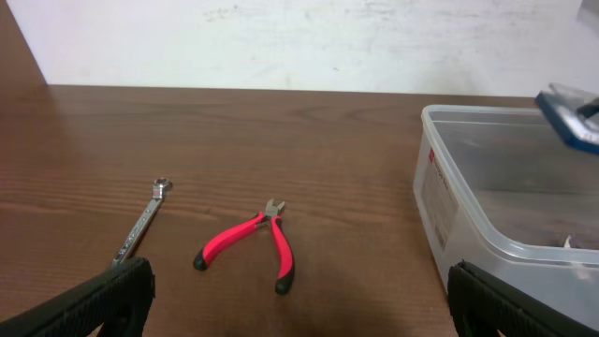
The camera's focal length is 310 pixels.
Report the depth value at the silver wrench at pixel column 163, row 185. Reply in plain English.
It's about 34.4 centimetres away.
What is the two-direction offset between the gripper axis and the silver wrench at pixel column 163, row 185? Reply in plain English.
It's 15.7 centimetres left and 9.6 centimetres down.
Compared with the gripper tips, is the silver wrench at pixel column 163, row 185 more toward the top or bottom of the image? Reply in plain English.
The silver wrench at pixel column 163, row 185 is closer to the top edge than the gripper tips.
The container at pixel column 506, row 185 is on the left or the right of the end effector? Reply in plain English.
Confirmed: right.
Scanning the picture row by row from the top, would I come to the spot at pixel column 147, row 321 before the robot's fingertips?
No.
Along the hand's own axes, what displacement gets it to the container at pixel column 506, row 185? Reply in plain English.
Shift 23.8 centimetres right, 9.9 centimetres down and 23.5 centimetres forward.
